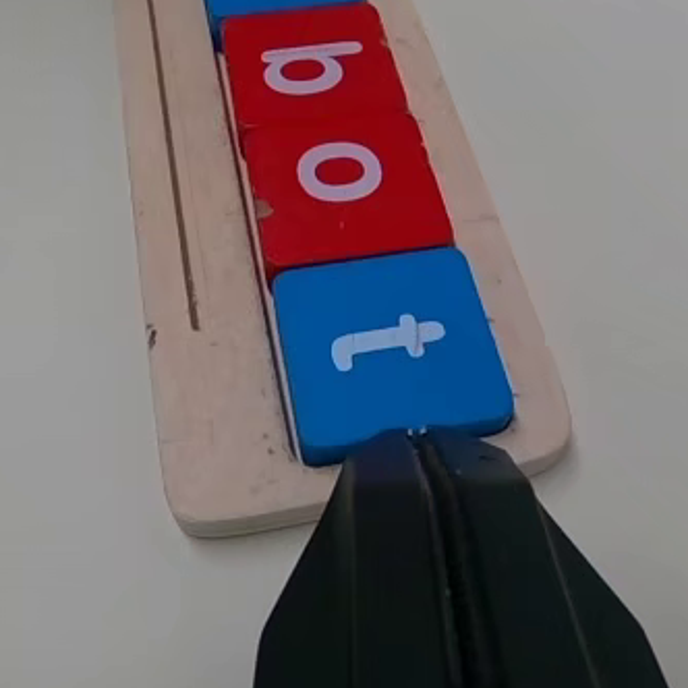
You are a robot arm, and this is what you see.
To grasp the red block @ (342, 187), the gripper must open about 0.03 m.
